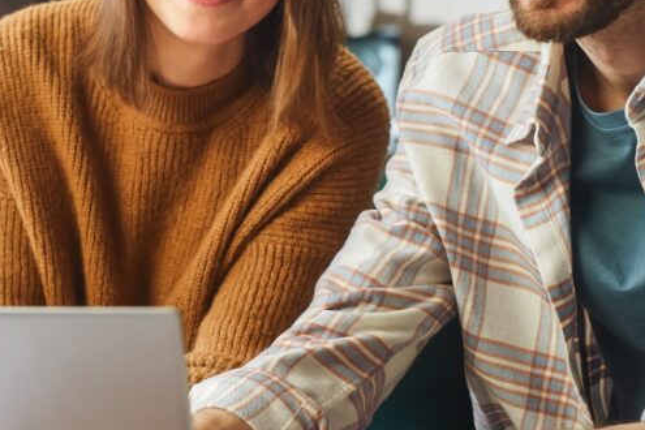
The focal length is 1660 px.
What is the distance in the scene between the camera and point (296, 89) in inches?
76.4

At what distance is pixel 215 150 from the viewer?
2.02 meters

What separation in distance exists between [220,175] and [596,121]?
51 cm

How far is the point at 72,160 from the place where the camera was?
201 cm

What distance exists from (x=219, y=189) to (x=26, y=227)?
0.24 metres

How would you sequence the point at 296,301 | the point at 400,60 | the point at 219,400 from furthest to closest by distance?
the point at 400,60, the point at 296,301, the point at 219,400

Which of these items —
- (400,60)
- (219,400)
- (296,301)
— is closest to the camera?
(219,400)

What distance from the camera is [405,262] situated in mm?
1730

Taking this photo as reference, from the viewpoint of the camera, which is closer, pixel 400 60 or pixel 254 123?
pixel 254 123

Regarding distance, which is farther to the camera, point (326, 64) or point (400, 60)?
point (400, 60)

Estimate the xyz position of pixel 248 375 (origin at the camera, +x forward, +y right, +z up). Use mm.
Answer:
(1538, -69, -149)

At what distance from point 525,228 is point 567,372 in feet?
0.49

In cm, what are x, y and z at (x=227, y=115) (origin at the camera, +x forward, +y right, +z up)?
(203, -12, 12)

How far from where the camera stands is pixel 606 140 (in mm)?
1695

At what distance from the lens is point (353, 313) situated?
1.68 m

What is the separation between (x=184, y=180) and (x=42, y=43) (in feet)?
0.81

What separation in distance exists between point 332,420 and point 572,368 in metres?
0.27

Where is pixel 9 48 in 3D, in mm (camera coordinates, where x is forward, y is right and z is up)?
(2033, -387, 206)

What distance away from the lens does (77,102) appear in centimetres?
203

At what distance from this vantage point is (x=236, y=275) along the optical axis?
6.32 feet

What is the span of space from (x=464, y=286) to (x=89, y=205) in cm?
51

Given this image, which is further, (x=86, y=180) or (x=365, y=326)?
(x=86, y=180)

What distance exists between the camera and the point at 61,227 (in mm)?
2010
